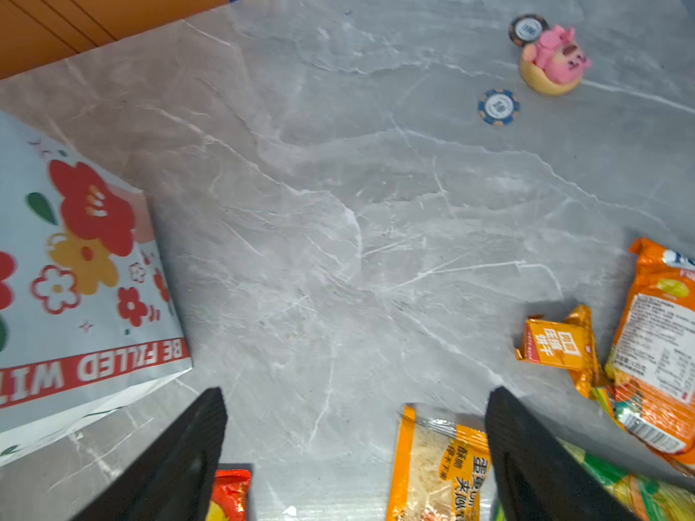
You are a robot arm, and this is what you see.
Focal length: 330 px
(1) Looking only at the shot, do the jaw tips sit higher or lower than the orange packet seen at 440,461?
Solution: Higher.
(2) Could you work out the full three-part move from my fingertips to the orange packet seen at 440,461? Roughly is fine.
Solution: Right 7 centimetres, then down 20 centimetres, then forward 10 centimetres.
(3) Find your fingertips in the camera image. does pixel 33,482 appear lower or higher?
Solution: Lower.
